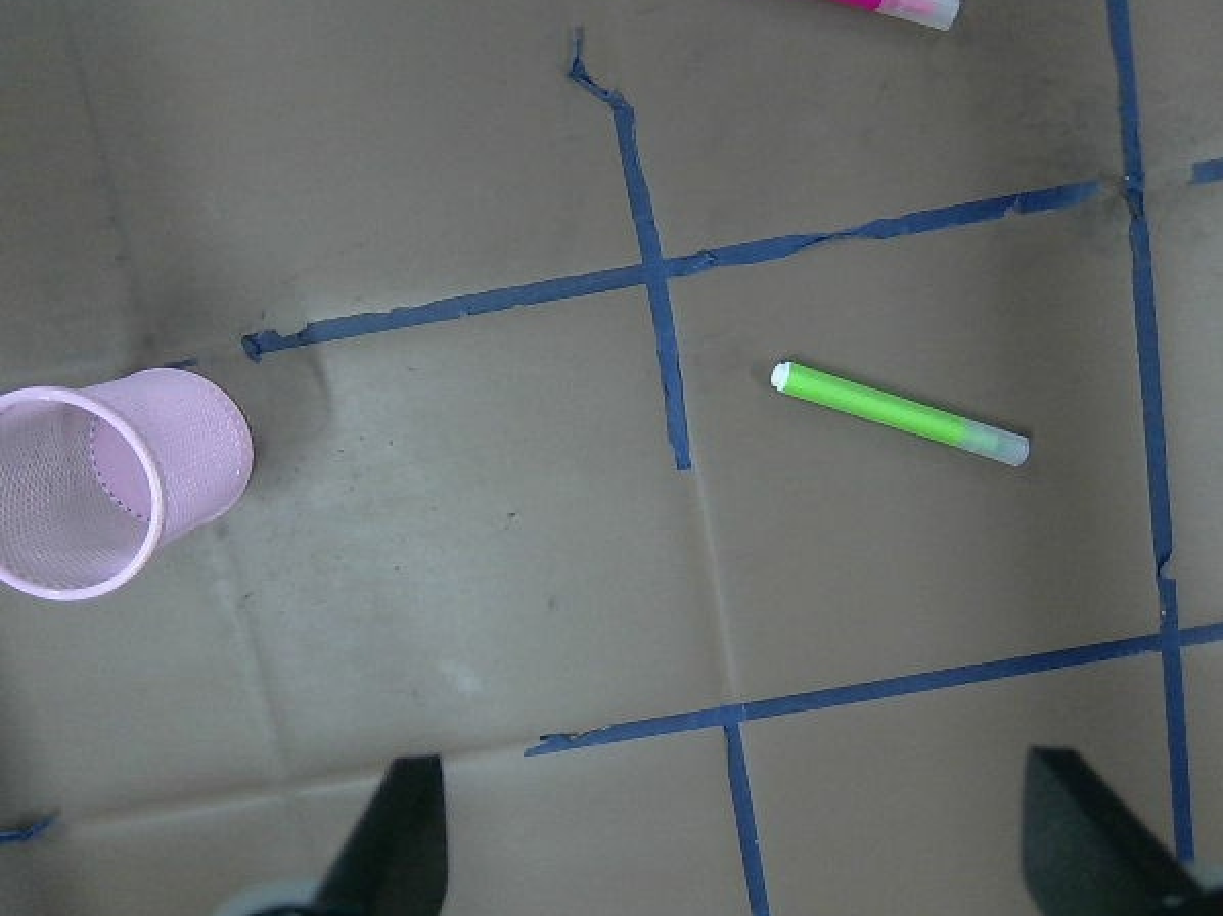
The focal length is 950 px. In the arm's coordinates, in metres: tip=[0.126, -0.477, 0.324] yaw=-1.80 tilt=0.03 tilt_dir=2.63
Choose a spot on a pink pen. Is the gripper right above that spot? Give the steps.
Pink pen: at (929, 3)
Where the gripper would land: (689, 467)
Error right in the image ≈ 0.113 m
Error up in the image ≈ 0.219 m
Image right, in the arm's axes = (cos(yaw), sin(yaw)) = (cos(-1.80), sin(-1.80)) = (-0.227, -0.974)
Image up, in the arm's axes = (-sin(yaw), cos(yaw)) = (0.974, -0.227)
Move = error right × image right + error up × image up = 0.113 × (-0.227, -0.974) + 0.219 × (0.974, -0.227) = (0.188, -0.160) m
New position = tip + move = (0.126, -0.477) + (0.188, -0.160) = (0.314, -0.637) m
Distance to move = √(0.188² + (-0.160)²) = 0.247 m
Lined up (within 0.02 m)? 0.247 ≥ 0.02, so no
